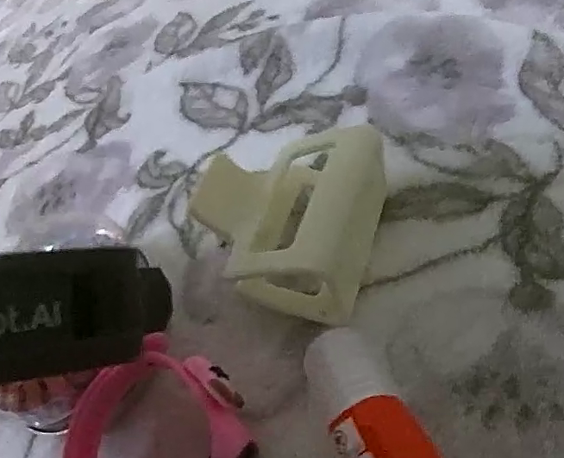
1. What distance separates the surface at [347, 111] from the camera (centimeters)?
Roughly 20.2 centimeters from the viewpoint.
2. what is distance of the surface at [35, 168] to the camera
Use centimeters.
25.9 centimeters.
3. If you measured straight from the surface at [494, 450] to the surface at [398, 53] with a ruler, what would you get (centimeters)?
They're about 16.5 centimeters apart.
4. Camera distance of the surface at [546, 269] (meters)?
Roughly 0.138 meters from the viewpoint.
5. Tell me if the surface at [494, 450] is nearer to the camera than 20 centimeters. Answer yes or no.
Yes
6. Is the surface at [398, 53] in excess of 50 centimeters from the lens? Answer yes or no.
No
